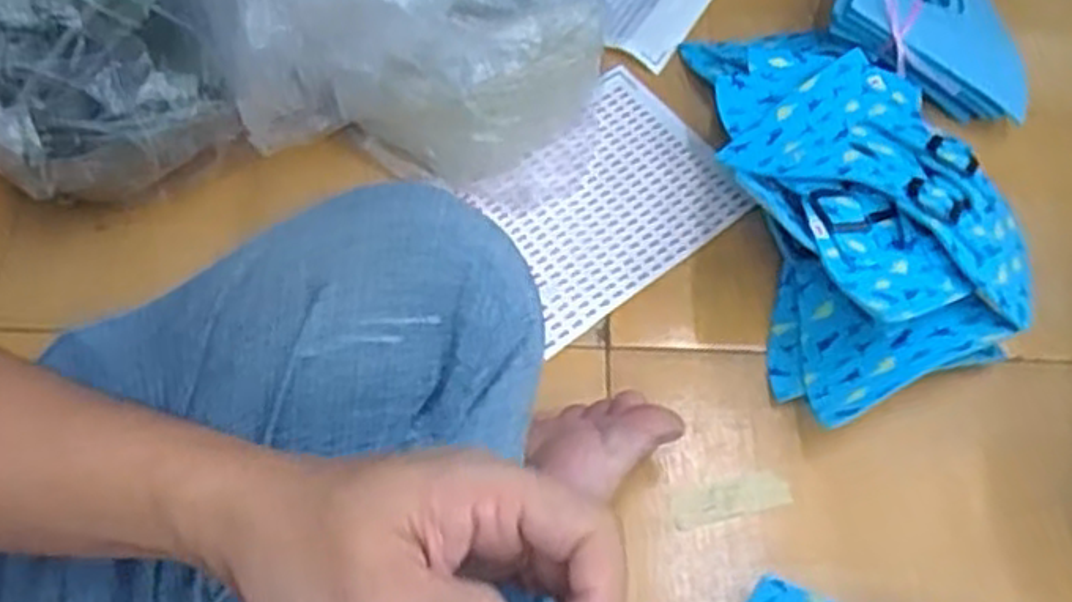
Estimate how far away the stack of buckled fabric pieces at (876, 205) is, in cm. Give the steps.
Endpoints: (756, 39), (857, 418)
Physical size ≈ 24.8 cm
Apparent size = √((857 − 756)² + (418 − 39)²) = 392 px
Focal length ≈ 980 px
Distance = focal length × physical size ÷ apparent size = 980 × 24.8 ÷ 392 = 62.0 cm
